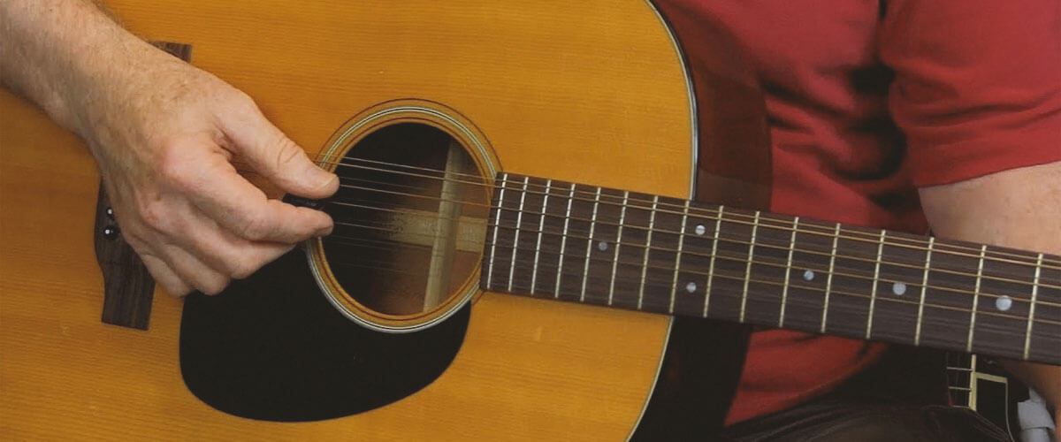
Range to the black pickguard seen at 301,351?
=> Estimated at 32.2 inches.
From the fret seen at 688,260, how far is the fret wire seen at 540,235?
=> They're about 3.0 inches apart.
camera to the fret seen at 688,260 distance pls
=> Roughly 29.5 inches.
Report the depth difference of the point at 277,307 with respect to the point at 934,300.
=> The point at 277,307 is farther by 4.3 inches.
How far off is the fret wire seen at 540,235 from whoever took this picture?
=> Its depth is about 30.4 inches.
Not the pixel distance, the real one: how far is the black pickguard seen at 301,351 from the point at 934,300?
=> I'd say 12.8 inches.
